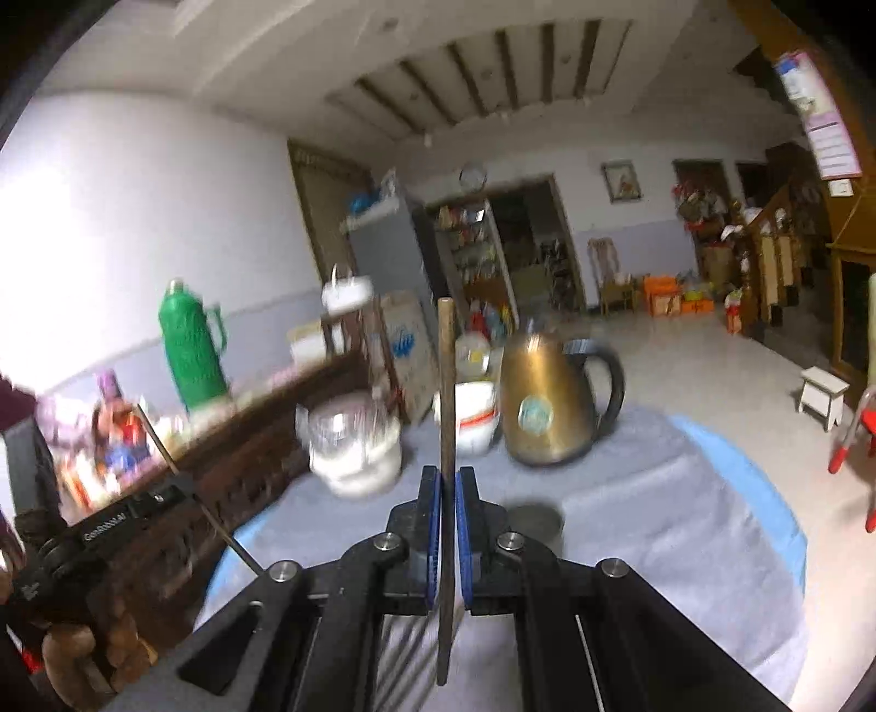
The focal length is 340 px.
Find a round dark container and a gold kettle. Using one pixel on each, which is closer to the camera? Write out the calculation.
Round dark container: at (534, 520), depth ~ 30.5 cm
Gold kettle: at (541, 405), depth ~ 48.0 cm
Depths: 30.5 < 48.0
Closer: round dark container
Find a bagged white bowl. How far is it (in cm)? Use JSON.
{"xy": [353, 455], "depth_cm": 53.8}
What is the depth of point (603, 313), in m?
4.042
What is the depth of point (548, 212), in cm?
416.4
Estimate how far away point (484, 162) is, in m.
3.815
